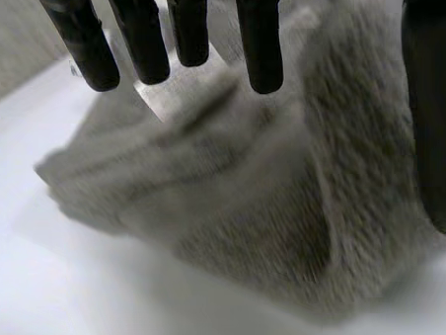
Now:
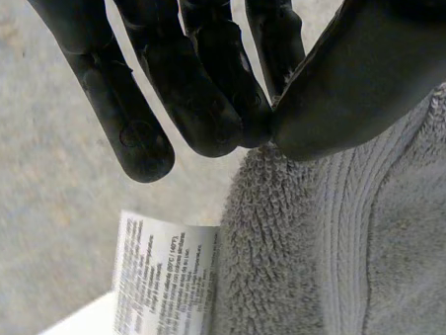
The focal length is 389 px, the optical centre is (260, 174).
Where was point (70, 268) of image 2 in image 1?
out of view
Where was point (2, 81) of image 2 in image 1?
out of view
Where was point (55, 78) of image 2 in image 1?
out of view
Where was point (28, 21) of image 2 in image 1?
out of view
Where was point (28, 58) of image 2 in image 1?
out of view
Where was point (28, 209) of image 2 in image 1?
out of view
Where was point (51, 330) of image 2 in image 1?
out of view
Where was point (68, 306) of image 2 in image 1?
out of view
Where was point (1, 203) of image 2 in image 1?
out of view
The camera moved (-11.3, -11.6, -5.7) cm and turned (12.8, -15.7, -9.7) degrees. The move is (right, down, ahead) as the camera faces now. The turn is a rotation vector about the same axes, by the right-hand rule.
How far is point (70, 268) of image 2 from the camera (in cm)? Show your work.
In image 1: out of view, so can't triangulate
Depth ≈ 59.7 cm
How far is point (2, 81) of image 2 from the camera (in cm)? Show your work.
In image 1: out of view, so can't triangulate
Depth ≈ 52.2 cm
